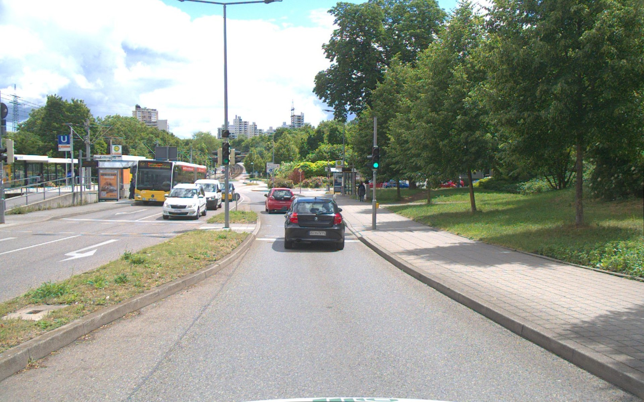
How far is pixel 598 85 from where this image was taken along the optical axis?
13813 mm

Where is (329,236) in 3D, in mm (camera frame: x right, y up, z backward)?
(64, -954, -14058)

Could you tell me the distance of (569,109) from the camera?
14098 millimetres

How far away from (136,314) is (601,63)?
475 inches

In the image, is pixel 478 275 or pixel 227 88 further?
pixel 227 88

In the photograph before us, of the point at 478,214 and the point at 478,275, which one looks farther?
the point at 478,214

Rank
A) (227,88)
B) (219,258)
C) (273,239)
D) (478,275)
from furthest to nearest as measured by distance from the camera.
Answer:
1. (227,88)
2. (273,239)
3. (219,258)
4. (478,275)

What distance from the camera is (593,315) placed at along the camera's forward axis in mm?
6539

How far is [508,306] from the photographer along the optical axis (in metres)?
7.24

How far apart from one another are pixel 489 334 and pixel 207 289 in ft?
15.2

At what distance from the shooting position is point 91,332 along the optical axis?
5916 mm

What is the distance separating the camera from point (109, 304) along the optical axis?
6.90m

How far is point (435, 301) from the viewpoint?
820 cm

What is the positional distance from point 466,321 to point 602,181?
17.2 meters

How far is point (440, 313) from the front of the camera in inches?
288

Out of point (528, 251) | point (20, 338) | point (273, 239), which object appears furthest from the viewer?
point (273, 239)

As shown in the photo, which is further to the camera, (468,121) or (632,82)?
(468,121)

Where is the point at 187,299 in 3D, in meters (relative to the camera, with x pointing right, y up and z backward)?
(-2.07, -1.44, -8.04)

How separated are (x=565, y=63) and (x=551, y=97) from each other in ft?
3.04

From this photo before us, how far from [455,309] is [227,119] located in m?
14.9

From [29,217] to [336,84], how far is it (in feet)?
105

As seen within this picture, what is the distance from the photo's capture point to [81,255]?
13.1 m

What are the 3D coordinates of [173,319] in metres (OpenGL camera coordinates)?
(-1.91, -1.44, -6.71)
